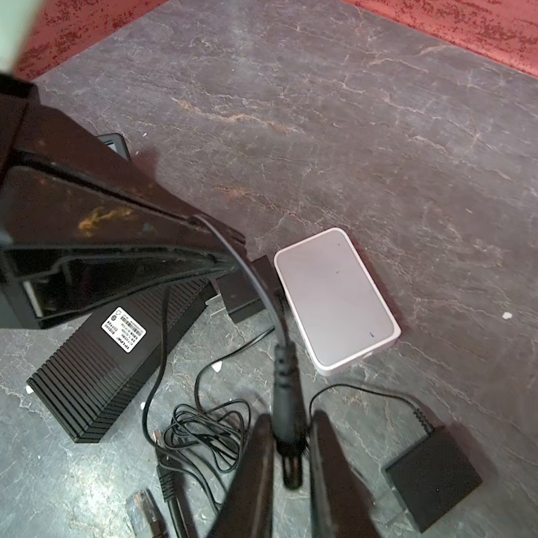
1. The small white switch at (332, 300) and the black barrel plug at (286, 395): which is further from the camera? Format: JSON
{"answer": "small white switch"}
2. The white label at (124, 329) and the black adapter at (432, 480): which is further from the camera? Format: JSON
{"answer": "white label"}
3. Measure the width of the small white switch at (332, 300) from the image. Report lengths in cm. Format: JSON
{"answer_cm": 7.1}
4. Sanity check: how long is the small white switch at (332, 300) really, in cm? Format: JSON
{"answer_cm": 10.4}
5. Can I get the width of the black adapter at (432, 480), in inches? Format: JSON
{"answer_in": 1.9}
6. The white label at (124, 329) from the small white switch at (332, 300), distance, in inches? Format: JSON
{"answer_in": 6.7}
